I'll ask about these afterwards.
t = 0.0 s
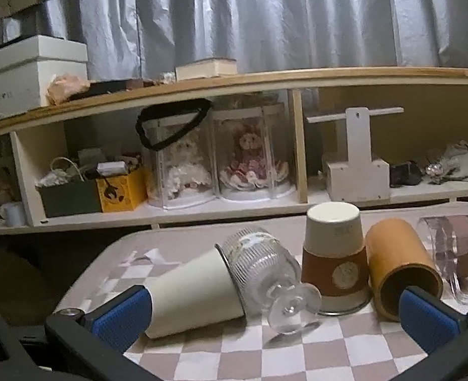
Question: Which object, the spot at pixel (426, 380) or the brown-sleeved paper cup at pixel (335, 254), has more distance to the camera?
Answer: the brown-sleeved paper cup at pixel (335, 254)

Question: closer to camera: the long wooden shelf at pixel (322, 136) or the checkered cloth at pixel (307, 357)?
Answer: the checkered cloth

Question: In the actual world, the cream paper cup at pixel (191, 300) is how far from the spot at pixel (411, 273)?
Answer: 0.226 meters

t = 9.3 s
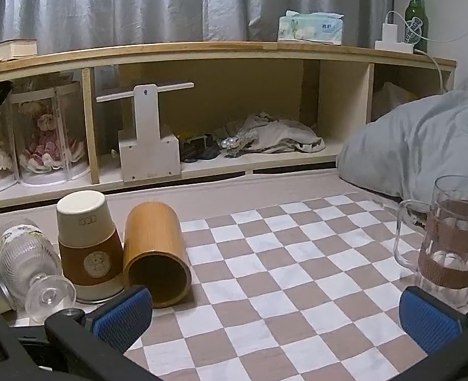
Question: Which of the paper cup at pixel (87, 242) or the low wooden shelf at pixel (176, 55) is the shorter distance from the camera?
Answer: the paper cup

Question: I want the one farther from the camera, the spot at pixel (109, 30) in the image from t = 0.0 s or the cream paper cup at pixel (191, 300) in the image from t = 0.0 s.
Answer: the spot at pixel (109, 30) in the image from t = 0.0 s

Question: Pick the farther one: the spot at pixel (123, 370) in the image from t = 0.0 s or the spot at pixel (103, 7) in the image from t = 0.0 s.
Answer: the spot at pixel (103, 7) in the image from t = 0.0 s

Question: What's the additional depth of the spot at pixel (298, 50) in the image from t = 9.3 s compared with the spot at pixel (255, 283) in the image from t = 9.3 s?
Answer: 0.407 meters

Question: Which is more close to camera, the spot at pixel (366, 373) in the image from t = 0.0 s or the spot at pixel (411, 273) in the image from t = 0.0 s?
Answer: the spot at pixel (366, 373) in the image from t = 0.0 s

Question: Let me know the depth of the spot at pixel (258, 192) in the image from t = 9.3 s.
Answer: 0.779 meters

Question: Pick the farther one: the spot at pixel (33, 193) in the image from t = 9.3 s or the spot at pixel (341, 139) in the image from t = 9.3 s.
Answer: the spot at pixel (341, 139) in the image from t = 9.3 s

